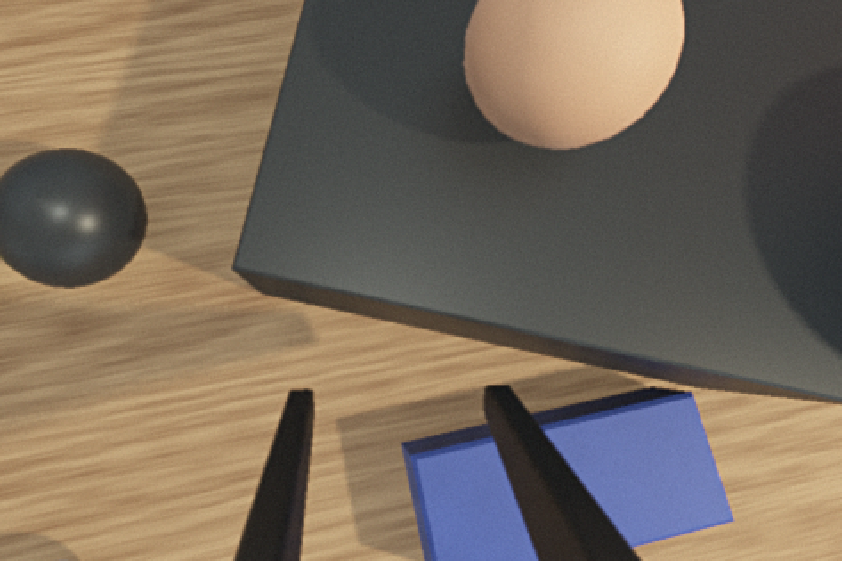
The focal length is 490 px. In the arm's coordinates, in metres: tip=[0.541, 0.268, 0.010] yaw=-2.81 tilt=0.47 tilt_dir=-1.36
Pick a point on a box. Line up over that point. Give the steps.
Box: at (590, 232)
Where the gripper would land: (379, 385)
Error right in the image ≈ 0.047 m
Error up in the image ≈ 0.040 m
Image right, in the arm's axes = (cos(yaw), sin(yaw)) = (cos(-2.81), sin(-2.81)) = (-0.946, -0.326)
Image up, in the arm's axes = (-sin(yaw), cos(yaw)) = (0.326, -0.946)
Move = error right * image right + error up * image up = 0.047 * (-0.946, -0.326) + 0.040 * (0.326, -0.946) = (-0.031, -0.053) m
Target = tip + move = (0.541, 0.268) + (-0.031, -0.053) = (0.510, 0.215) m
Length of the move = sqrt((-0.031)^2 + (-0.053)^2) = 0.061 m
Already lined up (within 0.02 m)? 0.061 >= 0.02, so no
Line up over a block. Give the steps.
Block: at (611, 453)
Where the gripper would land: (379, 385)
Error right in the image ≈ 0.066 m
Error up in the image ≈ -0.018 m
Image right, in the arm's axes = (cos(yaw), sin(yaw)) = (cos(-2.81), sin(-2.81)) = (-0.946, -0.326)
Image up, in the arm's axes = (-sin(yaw), cos(yaw)) = (0.326, -0.946)
Move = error right * image right + error up * image up = 0.066 * (-0.946, -0.326) + (-0.018) * (0.326, -0.946) = (-0.068, -0.004) m
Target = tip + move = (0.541, 0.268) + (-0.068, -0.004) = (0.473, 0.264) m
Length of the move = sqrt((-0.068)^2 + (-0.004)^2) = 0.068 m
Already lined up (within 0.02 m)? 0.068 >= 0.02, so no
